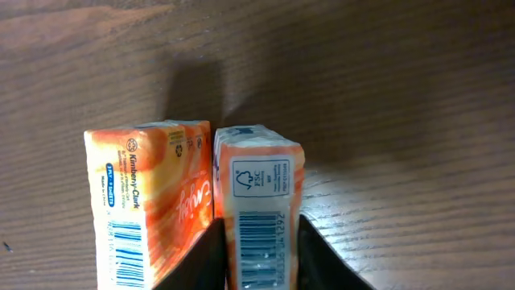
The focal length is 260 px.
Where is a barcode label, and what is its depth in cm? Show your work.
Location: (261, 225)
Endpoints: (236, 250), (288, 250)
Apparent size = 288 - 236 = 52 px
True size ≈ 1.5 cm
Depth = focal length · true size / apparent size = 260 · 1.5 / 52 = 7.5 cm
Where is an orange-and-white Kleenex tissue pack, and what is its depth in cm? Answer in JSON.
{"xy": [149, 158], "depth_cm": 8.1}
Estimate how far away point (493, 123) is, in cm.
11.2
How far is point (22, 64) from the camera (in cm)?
14.2
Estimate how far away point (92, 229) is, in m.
0.151
